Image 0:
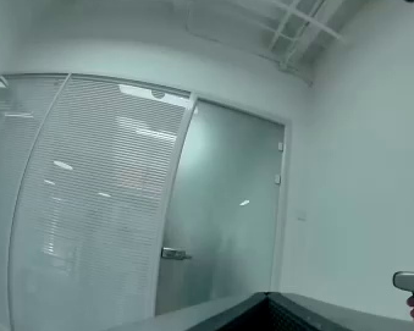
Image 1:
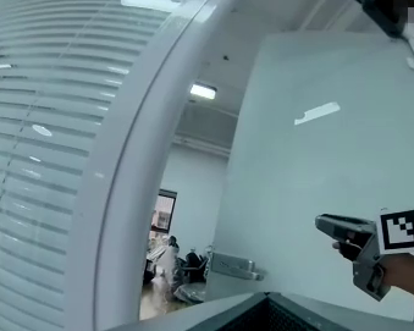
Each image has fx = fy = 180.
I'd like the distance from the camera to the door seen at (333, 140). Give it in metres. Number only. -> 0.58
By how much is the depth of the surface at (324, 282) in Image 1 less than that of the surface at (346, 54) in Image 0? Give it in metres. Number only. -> 0.93
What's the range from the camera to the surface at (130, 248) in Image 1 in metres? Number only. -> 0.18
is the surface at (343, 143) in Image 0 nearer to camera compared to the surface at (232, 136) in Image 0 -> yes
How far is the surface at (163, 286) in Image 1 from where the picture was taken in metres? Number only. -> 2.46
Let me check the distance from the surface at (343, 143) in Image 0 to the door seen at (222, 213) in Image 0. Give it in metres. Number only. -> 1.06
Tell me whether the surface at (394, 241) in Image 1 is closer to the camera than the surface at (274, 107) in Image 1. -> yes
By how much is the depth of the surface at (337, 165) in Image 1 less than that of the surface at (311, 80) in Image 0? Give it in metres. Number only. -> 1.30
